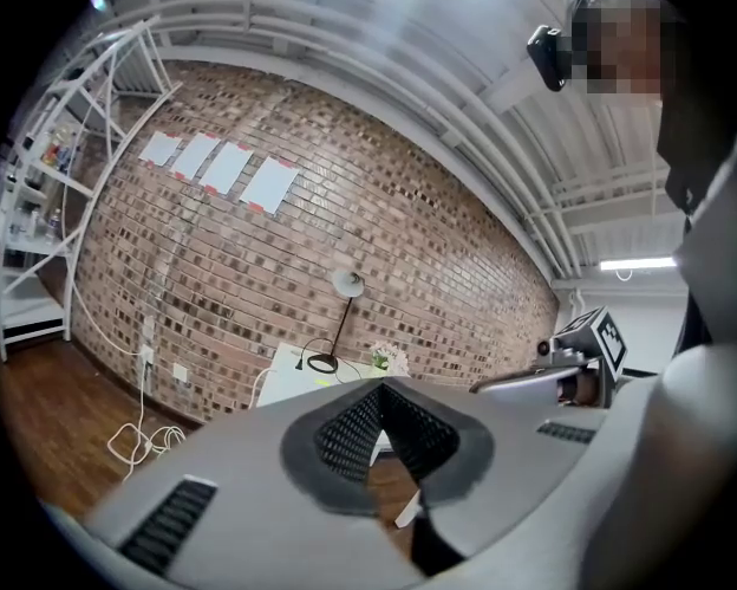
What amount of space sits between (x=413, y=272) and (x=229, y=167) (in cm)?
124.9

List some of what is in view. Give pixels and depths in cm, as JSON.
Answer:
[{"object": "lamp", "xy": [344, 286], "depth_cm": 77.7}]

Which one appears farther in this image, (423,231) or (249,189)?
(423,231)

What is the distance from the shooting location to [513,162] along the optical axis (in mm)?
985

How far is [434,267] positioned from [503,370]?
5.116ft

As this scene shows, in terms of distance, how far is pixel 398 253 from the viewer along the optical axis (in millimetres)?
1072

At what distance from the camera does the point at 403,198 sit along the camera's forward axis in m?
1.067

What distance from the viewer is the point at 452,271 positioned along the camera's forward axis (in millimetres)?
1243

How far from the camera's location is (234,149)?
2.264 feet

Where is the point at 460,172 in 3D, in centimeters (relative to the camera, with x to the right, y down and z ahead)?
(78.6, -107.2, 124.5)

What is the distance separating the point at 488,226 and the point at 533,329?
1.680m

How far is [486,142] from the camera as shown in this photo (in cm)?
90.0

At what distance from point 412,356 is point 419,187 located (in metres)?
1.182

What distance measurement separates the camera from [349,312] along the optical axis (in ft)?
3.217

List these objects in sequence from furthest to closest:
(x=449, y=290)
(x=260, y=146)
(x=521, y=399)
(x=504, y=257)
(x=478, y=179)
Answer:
(x=504, y=257), (x=478, y=179), (x=449, y=290), (x=260, y=146), (x=521, y=399)

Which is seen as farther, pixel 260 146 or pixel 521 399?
pixel 260 146

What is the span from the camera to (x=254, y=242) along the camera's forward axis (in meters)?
0.790

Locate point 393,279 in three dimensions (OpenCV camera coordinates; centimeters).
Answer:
(15.4, -9.4, 107.0)
